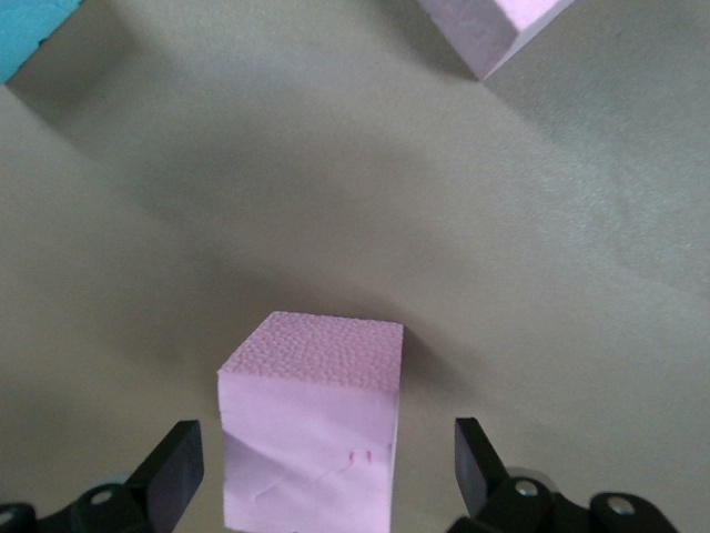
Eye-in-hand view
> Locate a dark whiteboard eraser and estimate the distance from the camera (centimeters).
No dark whiteboard eraser in view, so I can't say.
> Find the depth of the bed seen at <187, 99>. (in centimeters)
This photo doesn't show any bed.
